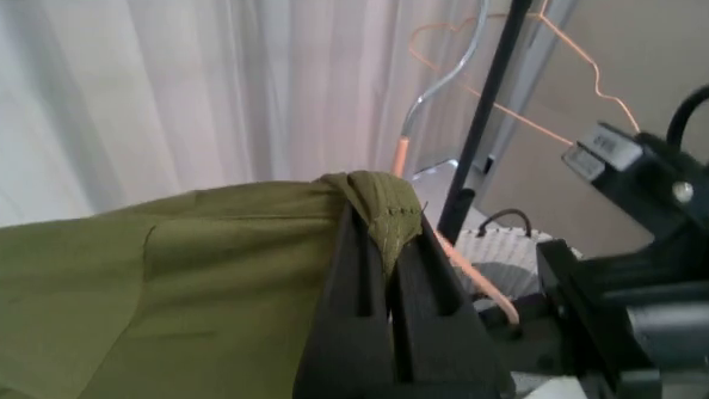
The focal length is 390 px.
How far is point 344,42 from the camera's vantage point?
127.9cm

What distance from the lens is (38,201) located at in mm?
991

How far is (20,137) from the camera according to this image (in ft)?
2.880

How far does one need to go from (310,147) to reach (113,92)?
0.661 meters

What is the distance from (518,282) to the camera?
1.184 m

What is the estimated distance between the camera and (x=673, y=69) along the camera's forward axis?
3.659 ft

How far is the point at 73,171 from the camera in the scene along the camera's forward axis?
3.040ft

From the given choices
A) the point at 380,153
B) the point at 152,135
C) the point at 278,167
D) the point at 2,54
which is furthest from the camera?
the point at 380,153

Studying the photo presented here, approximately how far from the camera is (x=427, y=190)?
1.901 m

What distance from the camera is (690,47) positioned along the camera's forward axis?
107.0 centimetres

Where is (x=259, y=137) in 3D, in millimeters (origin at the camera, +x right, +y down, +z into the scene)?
(-308, -197, 1234)

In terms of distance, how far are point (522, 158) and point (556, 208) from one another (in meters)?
0.250

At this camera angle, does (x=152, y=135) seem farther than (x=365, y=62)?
No

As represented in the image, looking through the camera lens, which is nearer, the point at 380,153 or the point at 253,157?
the point at 253,157

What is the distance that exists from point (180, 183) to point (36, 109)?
1.422ft

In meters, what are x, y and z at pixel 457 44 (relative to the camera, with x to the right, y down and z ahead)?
(0.414, -0.627, 1.583)

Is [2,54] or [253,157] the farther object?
[253,157]

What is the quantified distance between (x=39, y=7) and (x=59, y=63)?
117mm

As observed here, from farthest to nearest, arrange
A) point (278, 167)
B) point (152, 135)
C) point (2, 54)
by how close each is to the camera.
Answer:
1. point (278, 167)
2. point (152, 135)
3. point (2, 54)

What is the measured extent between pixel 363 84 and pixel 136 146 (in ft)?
2.576

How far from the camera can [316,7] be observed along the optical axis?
1140mm

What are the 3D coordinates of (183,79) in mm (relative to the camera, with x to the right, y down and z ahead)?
(-460, -321, 1019)

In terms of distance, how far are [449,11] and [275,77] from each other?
769mm
